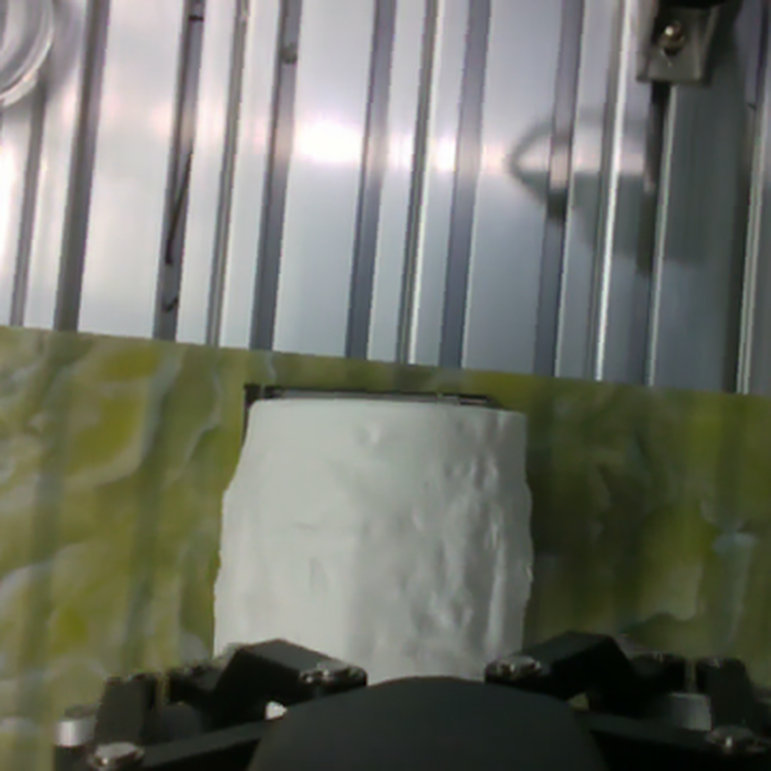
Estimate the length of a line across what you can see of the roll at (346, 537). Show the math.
Actual size ≈ 9.5 cm
Endpoints: (223, 529), (532, 551)
Apparent size = √((532 - 223)² + (551 - 529)²) = 310 px
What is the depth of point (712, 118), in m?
0.397
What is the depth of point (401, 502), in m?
0.266
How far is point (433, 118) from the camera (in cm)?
39.0
